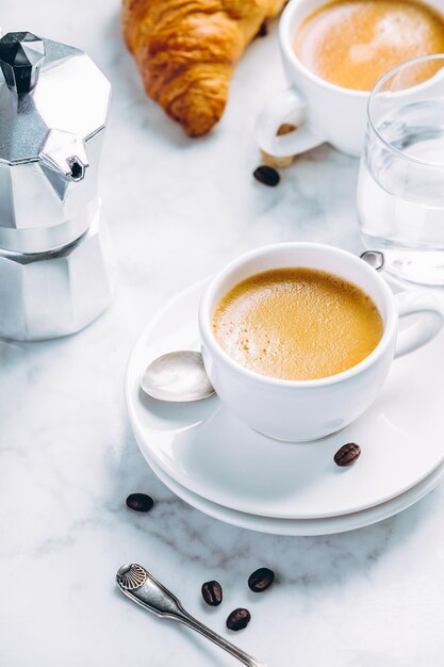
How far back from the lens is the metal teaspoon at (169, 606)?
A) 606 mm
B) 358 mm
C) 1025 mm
A) 606 mm
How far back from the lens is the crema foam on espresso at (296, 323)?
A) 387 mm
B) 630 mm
B) 630 mm
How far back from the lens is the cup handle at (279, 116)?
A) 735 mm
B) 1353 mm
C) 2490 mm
A) 735 mm
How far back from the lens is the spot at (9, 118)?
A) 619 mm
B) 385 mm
A) 619 mm
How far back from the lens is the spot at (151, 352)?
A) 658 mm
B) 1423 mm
A) 658 mm
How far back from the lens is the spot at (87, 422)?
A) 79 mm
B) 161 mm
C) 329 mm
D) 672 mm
D) 672 mm
